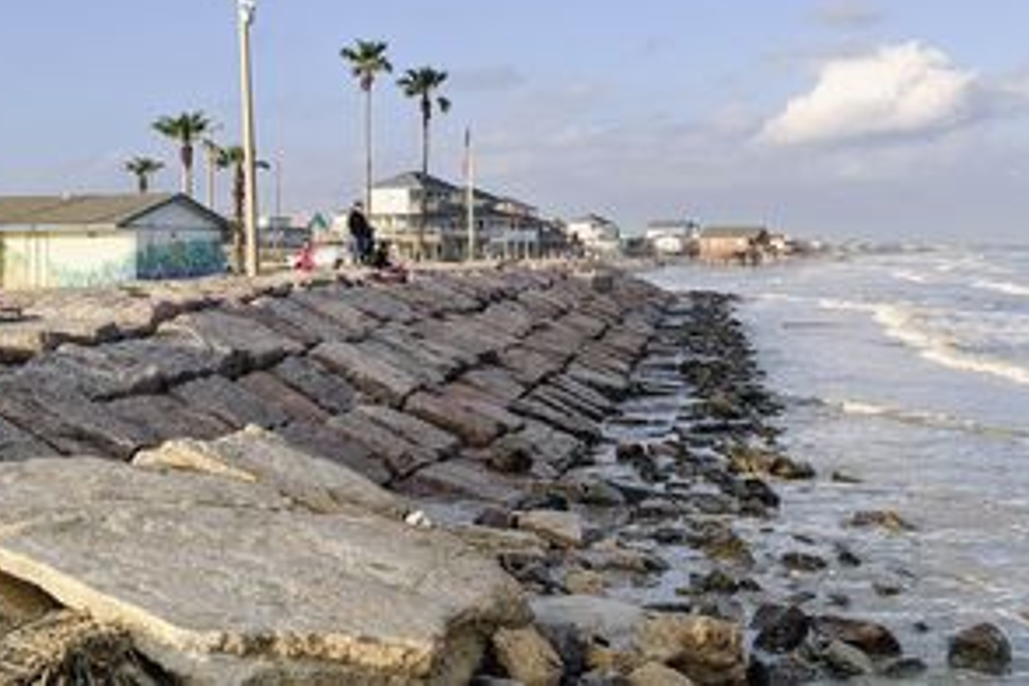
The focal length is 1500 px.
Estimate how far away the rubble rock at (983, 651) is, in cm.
789.1
